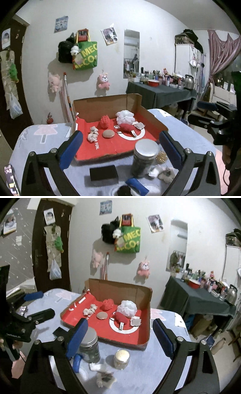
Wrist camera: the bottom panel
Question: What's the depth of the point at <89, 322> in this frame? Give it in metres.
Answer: It's roughly 0.389 metres from the lens.

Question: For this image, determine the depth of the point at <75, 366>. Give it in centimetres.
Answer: Roughly 19.2 centimetres.

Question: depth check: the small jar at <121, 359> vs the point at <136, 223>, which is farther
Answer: I think the point at <136, 223>.

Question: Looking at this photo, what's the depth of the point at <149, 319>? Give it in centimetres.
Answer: 34.1 centimetres or so.

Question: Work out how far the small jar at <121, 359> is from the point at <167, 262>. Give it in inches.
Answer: Roughly 54.4 inches.

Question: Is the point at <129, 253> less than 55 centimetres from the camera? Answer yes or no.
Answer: no

